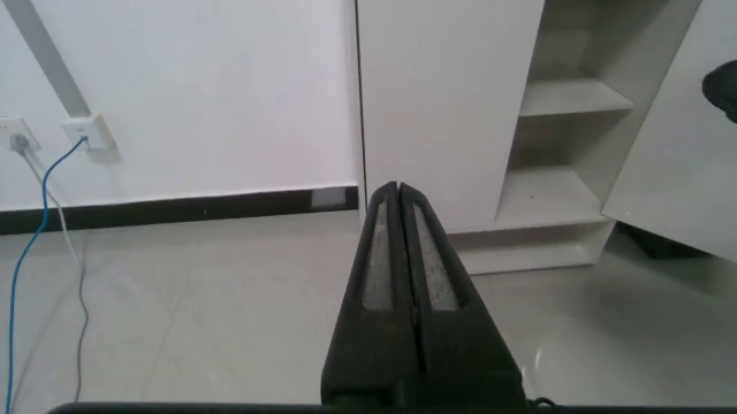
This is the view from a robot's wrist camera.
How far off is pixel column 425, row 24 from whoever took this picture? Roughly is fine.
About 41 cm
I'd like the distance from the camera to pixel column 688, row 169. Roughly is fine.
About 49 cm
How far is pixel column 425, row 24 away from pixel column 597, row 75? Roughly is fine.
About 37 cm
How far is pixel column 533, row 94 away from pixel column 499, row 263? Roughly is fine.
About 30 cm
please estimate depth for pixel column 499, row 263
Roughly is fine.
About 70 cm
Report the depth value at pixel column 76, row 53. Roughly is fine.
About 60 cm
